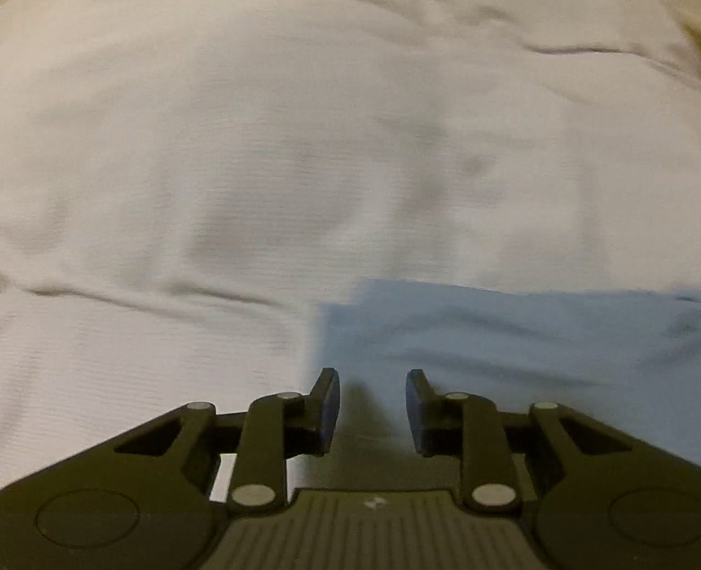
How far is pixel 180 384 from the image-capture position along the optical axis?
0.193m

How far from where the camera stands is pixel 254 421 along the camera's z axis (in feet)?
0.292

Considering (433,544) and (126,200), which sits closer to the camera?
(433,544)

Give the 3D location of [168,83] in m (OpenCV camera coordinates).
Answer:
(-0.121, -0.131, 0.225)

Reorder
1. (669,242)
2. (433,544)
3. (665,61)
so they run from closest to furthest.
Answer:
1. (433,544)
2. (669,242)
3. (665,61)

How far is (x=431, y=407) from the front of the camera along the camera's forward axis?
0.104 m

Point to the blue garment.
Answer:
(575, 345)

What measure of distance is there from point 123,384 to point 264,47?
0.726 ft

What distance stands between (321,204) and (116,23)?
0.859ft

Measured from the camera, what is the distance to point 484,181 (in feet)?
0.764

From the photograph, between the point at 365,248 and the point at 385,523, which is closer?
the point at 385,523

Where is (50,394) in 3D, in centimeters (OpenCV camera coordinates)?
(-18.4, 6.5, 19.3)

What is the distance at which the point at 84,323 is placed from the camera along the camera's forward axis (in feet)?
0.688

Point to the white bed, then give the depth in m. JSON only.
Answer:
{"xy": [272, 148], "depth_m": 0.218}

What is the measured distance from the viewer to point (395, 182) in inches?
8.80

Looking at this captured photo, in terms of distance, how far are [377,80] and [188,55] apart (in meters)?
0.130

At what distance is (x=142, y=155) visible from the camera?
0.716ft

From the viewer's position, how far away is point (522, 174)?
0.234 meters

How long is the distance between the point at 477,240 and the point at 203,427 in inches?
7.23
